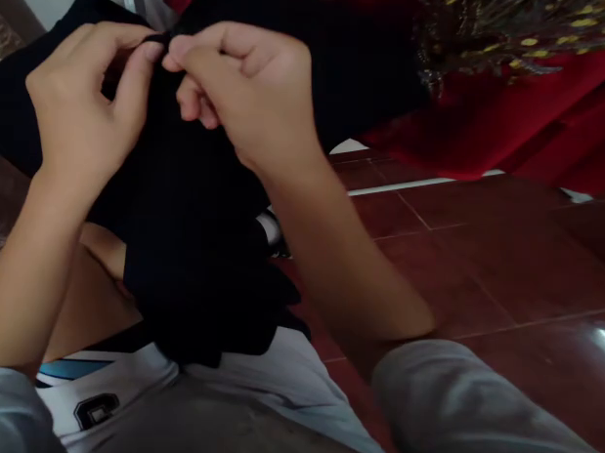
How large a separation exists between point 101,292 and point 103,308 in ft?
0.098

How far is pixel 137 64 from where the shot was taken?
0.151 meters

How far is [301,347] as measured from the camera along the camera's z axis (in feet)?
1.682

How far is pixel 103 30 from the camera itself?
0.404 ft

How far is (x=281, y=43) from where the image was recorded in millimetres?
165

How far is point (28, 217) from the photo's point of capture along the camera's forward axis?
164 mm

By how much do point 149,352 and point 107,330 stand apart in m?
0.076

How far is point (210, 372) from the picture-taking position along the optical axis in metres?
0.444

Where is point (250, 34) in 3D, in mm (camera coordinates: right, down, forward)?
(-24, -142, 164)

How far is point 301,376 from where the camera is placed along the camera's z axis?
48.6 cm

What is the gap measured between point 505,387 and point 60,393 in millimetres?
426

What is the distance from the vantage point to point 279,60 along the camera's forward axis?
16.4cm

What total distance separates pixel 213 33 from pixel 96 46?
0.069m

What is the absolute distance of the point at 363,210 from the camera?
55.29 inches

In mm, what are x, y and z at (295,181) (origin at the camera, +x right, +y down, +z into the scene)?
(-4, -36, 203)

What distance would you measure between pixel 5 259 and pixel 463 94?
0.415 meters

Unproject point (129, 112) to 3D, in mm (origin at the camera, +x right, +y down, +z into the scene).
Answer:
(-96, -90, 156)
